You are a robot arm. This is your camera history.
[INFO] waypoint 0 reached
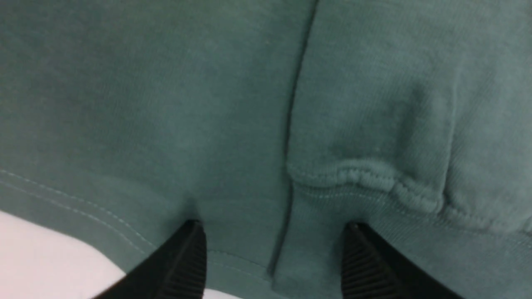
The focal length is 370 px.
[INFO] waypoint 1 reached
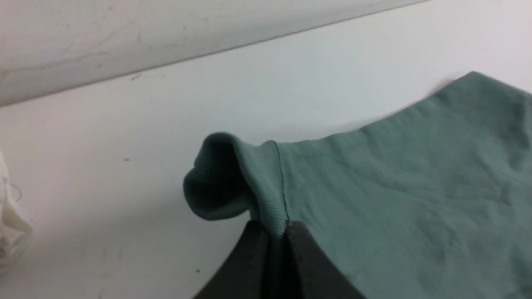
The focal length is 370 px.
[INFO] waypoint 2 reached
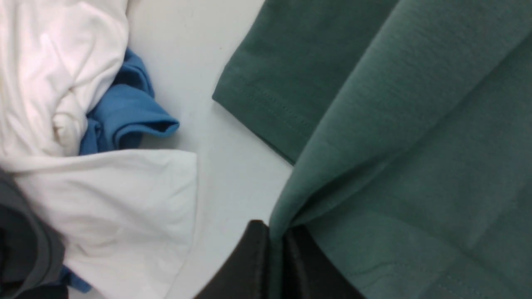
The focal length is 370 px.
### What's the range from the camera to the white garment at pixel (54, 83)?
roughly 23.5 centimetres

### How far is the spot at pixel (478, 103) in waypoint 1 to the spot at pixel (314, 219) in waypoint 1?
roughly 20.9 centimetres

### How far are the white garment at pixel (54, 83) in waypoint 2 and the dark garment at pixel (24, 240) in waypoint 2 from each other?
roughly 9.9 centimetres

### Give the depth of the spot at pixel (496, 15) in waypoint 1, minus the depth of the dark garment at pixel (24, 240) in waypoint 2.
22.5 centimetres

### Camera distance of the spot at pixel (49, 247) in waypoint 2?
roughly 24.0 centimetres

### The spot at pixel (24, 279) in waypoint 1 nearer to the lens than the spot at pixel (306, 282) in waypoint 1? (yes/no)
no

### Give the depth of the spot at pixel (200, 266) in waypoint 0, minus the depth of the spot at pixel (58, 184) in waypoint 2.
-11.9 centimetres

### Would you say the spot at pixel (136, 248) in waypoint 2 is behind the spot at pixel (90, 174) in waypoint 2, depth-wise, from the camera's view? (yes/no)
yes

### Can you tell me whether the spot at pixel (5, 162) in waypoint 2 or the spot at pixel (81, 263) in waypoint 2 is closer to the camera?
the spot at pixel (5, 162) in waypoint 2

